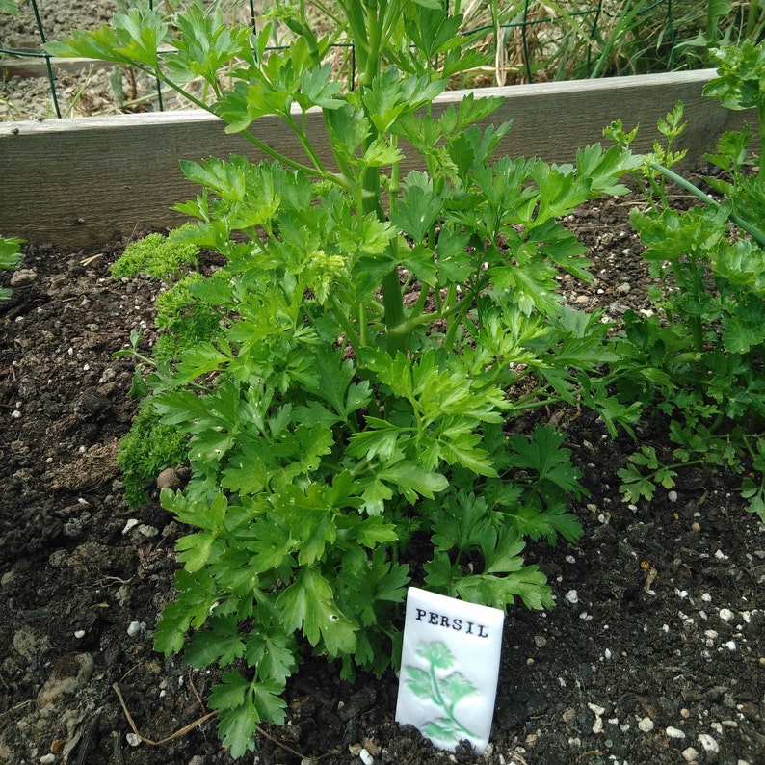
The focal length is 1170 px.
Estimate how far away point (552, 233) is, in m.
0.625
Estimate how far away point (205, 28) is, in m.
0.606
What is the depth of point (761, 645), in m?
0.685
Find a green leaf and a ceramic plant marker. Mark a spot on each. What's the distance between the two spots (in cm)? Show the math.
Green leaf: pixel (317, 613), depth ≈ 59.3 cm
Ceramic plant marker: pixel (450, 670), depth ≈ 62.3 cm
Offset across the image ≈ 7.8 cm
Depth offset = 62.3 − 59.3 = 3.0 cm
Straight-line distance = √(offset across the image² + depth offset²) = √(7.8² + 3.0²) = 8.4 cm
